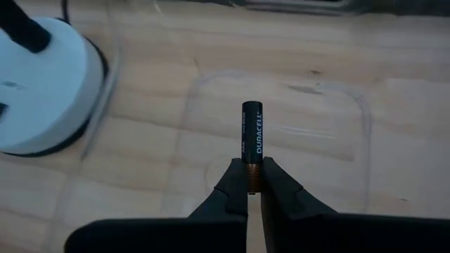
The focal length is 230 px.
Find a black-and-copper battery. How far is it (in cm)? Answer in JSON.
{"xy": [252, 106], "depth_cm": 11.0}
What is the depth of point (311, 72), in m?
0.188
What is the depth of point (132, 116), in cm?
19.9
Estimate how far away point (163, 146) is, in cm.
18.7
